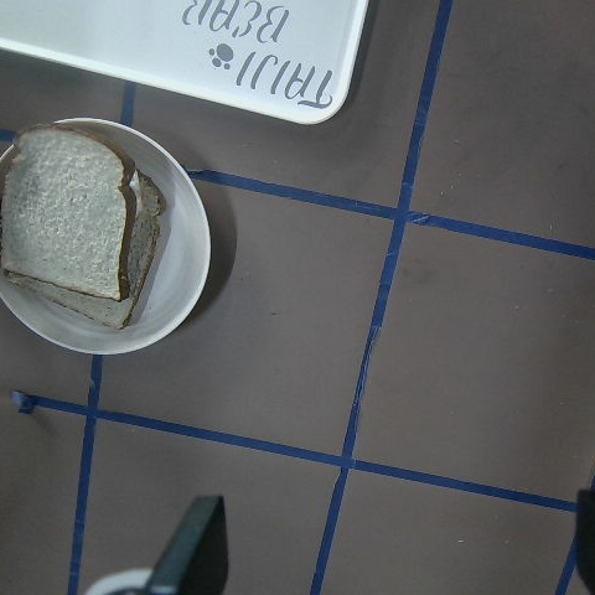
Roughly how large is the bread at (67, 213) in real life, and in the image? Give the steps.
True span ≈ 13.2 cm
Edge pixels: (61, 287), (75, 129)
Span in pixels = √((75 - 61)² + (287 - 129)²) = 159 px
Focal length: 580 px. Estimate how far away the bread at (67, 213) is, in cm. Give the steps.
Distance = focal length × true span / span in pixels = 580 × 13.2 / 159 = 48.2 cm
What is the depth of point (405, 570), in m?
0.567
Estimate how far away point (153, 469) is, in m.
0.554
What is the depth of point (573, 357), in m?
0.516
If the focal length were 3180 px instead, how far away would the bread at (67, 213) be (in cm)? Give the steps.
Distance = focal length × true span / span in pixels = 3180 × 13.2 / 159 = 264.0 cm
